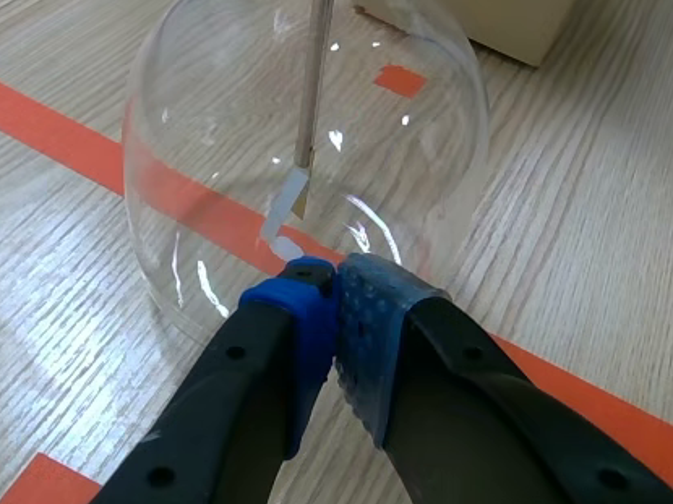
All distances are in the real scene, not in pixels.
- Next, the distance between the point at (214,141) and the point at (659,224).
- That's roughly 183 millimeters.
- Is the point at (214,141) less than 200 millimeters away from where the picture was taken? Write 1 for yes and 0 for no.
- 1
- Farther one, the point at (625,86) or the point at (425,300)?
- That's the point at (625,86).
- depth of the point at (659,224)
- About 246 millimeters.
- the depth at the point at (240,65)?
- I'd say 126 millimeters.
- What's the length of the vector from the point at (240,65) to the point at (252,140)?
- Somewhere around 16 millimeters.
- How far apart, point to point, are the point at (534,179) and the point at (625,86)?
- It's about 87 millimeters.
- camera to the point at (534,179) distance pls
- Its depth is about 252 millimeters.
